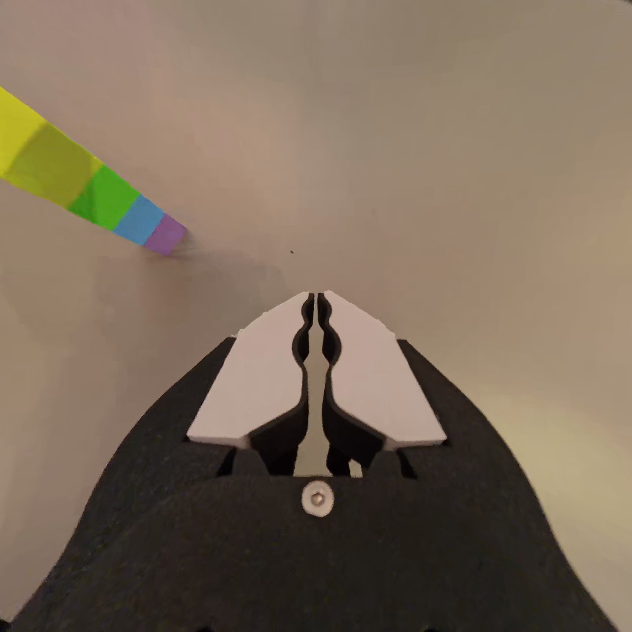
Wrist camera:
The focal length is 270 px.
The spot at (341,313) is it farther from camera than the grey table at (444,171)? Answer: nope
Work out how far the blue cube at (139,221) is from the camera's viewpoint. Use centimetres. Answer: 14.7
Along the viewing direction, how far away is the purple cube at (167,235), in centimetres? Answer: 17.3
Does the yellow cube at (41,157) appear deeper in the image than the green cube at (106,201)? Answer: nope
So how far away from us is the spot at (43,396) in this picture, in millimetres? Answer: 185
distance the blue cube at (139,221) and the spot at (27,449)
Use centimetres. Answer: 18.1
